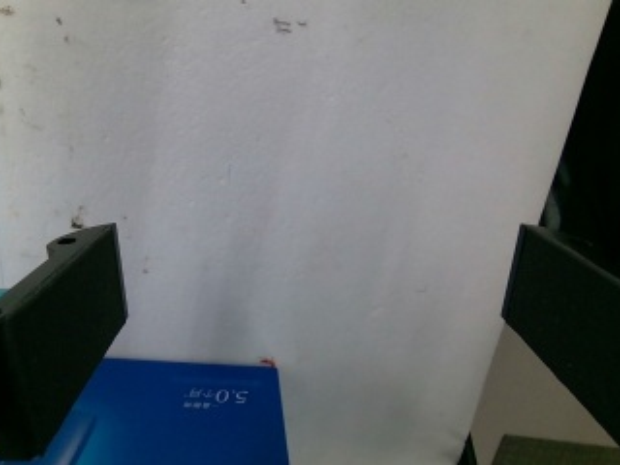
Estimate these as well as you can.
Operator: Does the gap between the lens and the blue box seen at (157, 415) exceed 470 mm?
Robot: no
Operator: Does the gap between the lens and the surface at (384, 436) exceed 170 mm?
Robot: yes
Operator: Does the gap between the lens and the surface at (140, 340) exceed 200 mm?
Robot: yes
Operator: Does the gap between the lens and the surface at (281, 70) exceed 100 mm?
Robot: yes
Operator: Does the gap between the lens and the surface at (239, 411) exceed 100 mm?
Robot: yes
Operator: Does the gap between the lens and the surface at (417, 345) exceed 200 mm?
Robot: yes
